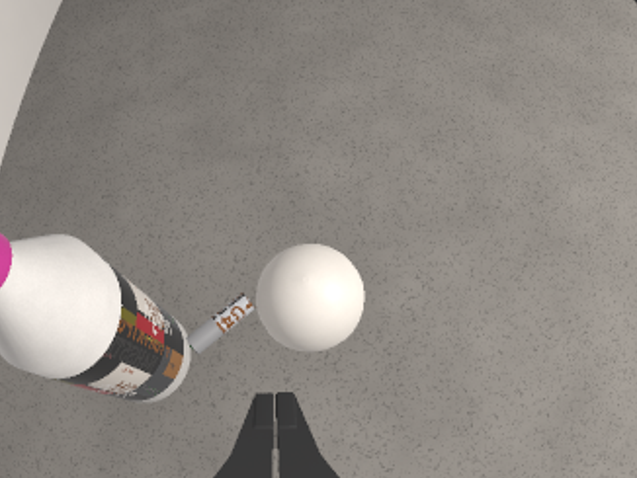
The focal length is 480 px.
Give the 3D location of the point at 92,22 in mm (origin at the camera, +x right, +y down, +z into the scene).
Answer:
(-262, -259, 477)

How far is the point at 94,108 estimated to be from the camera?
415mm

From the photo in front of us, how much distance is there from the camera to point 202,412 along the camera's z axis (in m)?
0.296

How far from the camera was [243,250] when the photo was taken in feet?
1.126

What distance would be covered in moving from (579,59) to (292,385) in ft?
1.346

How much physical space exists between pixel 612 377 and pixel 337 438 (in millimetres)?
201

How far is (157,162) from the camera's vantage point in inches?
15.02

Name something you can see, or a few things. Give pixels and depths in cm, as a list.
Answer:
- bottle (65, 313): 17.7 cm
- ball (309, 297): 25.8 cm
- battery (219, 322): 30.7 cm

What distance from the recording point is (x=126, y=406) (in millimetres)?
298

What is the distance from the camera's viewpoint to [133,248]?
1.145 feet

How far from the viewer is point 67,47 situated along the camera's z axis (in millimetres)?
462

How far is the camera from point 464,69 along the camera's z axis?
407 millimetres

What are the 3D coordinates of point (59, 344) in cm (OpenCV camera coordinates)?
(-10.9, 4.5, 17.7)
